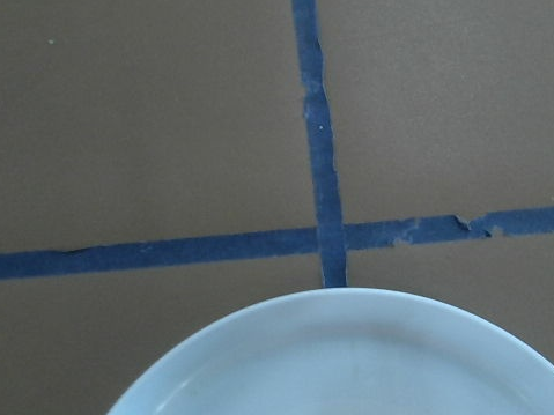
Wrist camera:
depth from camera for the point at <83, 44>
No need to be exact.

220 millimetres

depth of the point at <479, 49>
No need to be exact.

212 millimetres

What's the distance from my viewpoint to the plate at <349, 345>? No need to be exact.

178 millimetres

